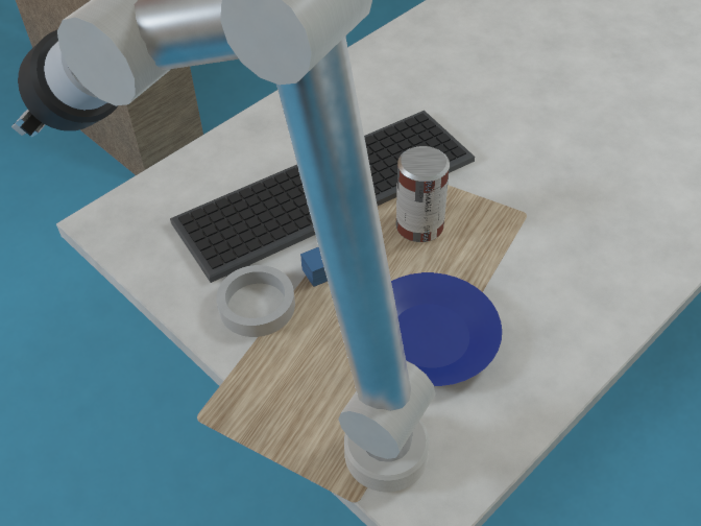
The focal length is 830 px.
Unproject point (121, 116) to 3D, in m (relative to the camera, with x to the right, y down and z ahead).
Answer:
(-0.639, -0.409, 2.310)

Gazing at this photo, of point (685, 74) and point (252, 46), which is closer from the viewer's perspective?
point (252, 46)

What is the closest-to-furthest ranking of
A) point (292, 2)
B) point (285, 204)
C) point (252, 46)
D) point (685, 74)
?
point (292, 2), point (252, 46), point (285, 204), point (685, 74)

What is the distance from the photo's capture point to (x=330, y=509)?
1.792 metres

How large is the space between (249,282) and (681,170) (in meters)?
0.648

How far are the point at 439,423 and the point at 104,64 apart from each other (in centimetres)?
56.5

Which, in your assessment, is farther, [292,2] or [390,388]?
[390,388]

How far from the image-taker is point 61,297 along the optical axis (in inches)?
86.41

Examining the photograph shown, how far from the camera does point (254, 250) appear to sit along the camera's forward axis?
1.115 meters

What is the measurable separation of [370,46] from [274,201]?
42.0cm

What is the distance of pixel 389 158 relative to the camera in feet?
4.024

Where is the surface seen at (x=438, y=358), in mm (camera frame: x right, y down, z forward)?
(106, 115, 1007)

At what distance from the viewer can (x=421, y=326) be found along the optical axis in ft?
3.408

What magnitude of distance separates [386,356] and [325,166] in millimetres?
225

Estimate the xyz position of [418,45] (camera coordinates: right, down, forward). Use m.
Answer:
(0.118, -0.376, 1.441)

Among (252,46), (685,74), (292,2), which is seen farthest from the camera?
(685,74)

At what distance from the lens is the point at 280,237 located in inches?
44.35

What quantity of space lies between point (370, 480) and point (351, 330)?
8.92 inches

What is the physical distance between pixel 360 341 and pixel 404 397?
0.103 m

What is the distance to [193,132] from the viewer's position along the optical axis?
247.6 centimetres

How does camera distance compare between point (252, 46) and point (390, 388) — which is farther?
point (390, 388)

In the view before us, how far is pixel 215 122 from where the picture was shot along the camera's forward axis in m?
2.658

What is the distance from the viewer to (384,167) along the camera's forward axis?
3.981 ft
